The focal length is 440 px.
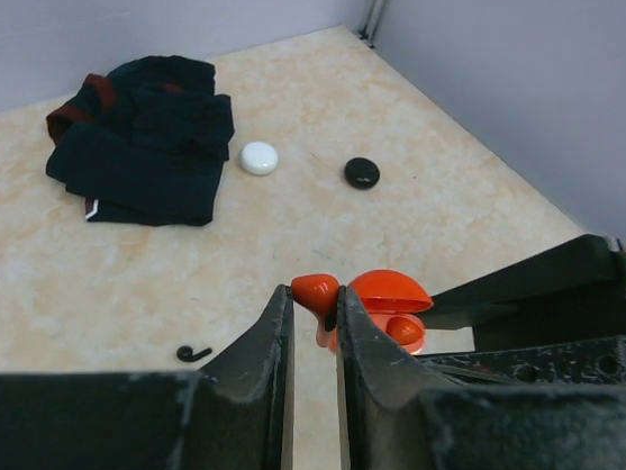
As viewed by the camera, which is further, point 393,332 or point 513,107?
point 513,107

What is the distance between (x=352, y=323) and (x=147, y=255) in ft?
1.303

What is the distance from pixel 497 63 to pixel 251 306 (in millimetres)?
565

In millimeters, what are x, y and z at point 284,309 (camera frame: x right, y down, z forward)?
(-8, 22, 127)

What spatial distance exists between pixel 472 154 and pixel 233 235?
408mm

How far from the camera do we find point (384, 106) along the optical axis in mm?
709

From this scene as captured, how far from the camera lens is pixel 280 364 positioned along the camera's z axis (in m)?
0.104

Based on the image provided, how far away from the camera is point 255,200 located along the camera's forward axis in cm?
53.9

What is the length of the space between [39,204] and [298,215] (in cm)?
28.5

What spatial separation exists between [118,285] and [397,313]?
0.327 m

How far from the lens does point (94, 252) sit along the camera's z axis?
1.487ft

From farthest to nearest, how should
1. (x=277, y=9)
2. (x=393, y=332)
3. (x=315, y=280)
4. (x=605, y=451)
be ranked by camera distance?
(x=277, y=9) → (x=393, y=332) → (x=315, y=280) → (x=605, y=451)

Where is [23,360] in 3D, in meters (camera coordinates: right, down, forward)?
(-0.253, 0.109, 0.380)

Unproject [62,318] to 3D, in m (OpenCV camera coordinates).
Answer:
(-0.234, 0.078, 0.407)

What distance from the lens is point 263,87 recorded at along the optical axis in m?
0.670

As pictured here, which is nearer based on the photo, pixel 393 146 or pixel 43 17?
pixel 43 17

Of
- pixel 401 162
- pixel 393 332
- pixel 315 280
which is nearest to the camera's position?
pixel 315 280

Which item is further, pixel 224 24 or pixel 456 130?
pixel 456 130

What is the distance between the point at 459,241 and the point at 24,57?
574 mm

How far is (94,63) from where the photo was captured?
57.1 centimetres

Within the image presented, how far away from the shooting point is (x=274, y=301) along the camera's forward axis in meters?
0.132

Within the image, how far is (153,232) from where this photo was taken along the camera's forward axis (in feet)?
1.580

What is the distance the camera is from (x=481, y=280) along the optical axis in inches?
8.70
